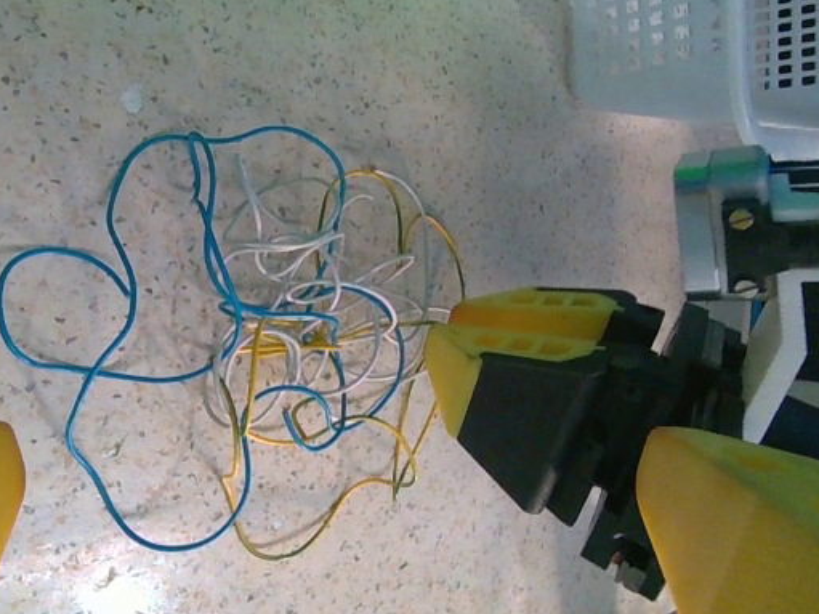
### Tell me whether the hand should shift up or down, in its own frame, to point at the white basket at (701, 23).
up

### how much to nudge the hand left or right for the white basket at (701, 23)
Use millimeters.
181 millimeters to the right

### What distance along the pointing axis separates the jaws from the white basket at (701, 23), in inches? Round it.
10 inches

